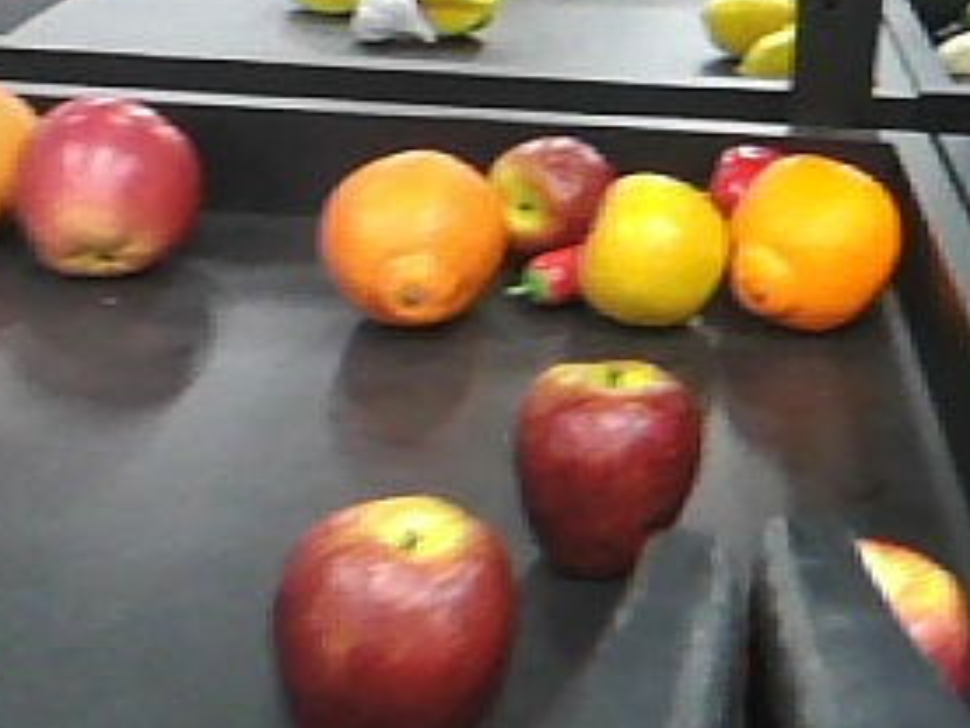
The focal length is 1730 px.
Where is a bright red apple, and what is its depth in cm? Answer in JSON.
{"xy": [106, 197], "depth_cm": 91.5}
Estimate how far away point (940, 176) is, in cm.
100.8
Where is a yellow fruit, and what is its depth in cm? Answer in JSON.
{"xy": [653, 267], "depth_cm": 89.2}
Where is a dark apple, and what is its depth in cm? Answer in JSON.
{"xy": [551, 180], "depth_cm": 97.6}
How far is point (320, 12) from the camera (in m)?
1.564
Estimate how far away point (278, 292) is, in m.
0.946
